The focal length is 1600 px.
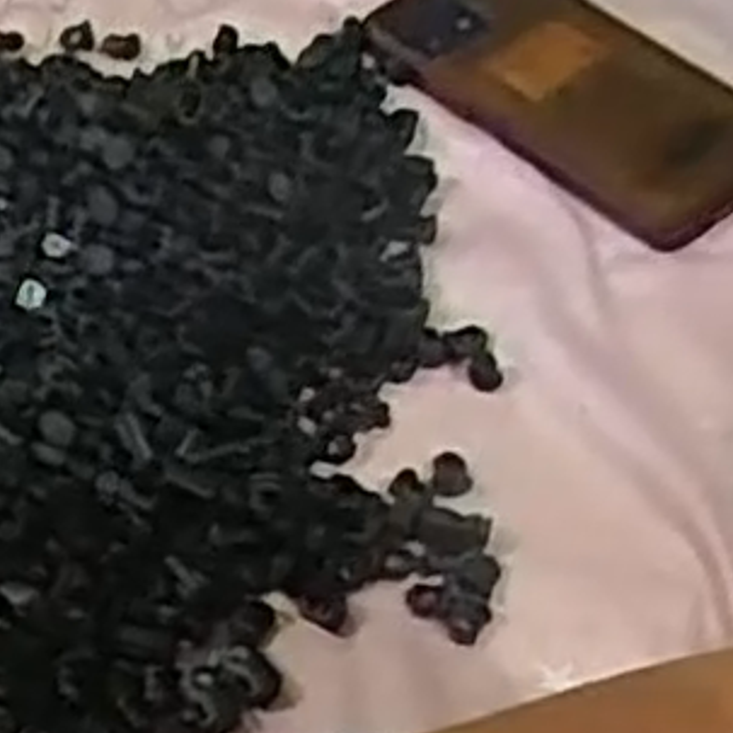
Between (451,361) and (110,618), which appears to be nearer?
(110,618)

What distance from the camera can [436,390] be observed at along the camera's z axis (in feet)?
1.75

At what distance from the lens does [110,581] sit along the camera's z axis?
0.48 metres

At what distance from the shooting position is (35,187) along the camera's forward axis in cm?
54.2

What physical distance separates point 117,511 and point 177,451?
27mm

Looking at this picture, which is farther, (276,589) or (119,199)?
(119,199)

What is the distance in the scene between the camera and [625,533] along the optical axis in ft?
1.64

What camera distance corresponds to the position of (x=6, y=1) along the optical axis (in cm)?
65.8

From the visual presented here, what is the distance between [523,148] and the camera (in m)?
0.61

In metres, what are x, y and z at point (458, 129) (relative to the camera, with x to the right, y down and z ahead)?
(0.034, -0.088, 0.610)

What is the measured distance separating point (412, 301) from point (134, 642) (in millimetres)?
160

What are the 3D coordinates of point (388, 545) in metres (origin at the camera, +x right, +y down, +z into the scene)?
(0.007, 0.055, 0.490)

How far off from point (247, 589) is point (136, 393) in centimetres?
7.1

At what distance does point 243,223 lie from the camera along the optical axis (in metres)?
0.55

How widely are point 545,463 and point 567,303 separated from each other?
6.6 cm

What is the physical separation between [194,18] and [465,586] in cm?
29.2

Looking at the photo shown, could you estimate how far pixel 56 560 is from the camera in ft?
1.59

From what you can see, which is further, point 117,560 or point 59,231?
point 59,231

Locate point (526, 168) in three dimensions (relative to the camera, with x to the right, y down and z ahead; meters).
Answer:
(0.058, -0.072, 0.599)

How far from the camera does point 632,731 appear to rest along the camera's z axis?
1.270 feet

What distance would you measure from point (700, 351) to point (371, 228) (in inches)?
4.73
